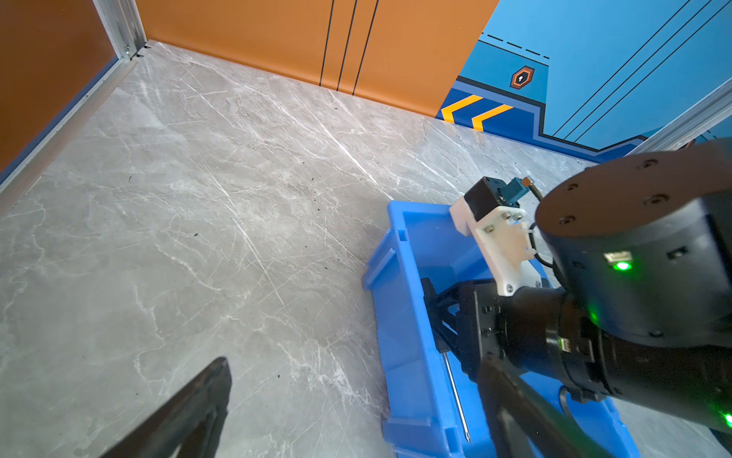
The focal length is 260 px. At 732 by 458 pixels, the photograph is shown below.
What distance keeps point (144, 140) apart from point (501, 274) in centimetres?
43.7

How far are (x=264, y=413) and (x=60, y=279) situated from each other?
0.722ft

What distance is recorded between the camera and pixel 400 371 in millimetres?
231

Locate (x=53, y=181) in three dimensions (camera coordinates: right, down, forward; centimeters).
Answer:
(-33.2, -4.4, 27.9)

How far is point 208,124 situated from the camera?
382 millimetres

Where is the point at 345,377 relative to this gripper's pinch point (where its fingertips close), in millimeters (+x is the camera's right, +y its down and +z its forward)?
(-12, 93, 165)

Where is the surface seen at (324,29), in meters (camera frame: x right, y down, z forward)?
(-0.062, -0.333, 0.470)

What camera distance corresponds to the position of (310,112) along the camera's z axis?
1.517ft

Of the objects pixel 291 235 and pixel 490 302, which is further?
pixel 291 235

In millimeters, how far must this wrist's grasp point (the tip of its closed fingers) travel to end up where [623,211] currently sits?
121

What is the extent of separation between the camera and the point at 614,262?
0.330 ft

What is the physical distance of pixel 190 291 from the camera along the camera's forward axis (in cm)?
26.1

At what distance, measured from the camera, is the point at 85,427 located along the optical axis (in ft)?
0.64

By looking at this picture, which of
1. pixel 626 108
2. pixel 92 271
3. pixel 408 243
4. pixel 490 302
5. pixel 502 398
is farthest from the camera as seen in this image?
pixel 626 108

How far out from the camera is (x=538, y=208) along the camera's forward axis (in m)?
0.14

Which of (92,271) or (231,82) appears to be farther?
(231,82)

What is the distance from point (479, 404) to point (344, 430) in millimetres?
151

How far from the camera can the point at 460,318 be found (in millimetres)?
194

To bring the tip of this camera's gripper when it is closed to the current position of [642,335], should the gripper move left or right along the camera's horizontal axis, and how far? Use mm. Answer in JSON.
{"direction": "right", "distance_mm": 123}

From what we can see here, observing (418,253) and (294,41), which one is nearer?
(418,253)

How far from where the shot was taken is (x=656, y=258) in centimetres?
9.3

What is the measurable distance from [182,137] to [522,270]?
0.43 meters

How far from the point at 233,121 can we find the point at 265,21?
0.20m

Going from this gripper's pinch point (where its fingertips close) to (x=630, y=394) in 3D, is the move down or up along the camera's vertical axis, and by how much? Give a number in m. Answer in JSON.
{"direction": "down", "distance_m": 0.031}

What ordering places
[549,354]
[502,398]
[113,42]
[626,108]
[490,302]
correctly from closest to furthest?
[502,398] < [549,354] < [490,302] < [113,42] < [626,108]

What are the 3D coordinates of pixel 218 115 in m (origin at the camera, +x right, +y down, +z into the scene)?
(-0.215, -0.158, 0.397)

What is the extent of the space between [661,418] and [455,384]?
30.4 cm
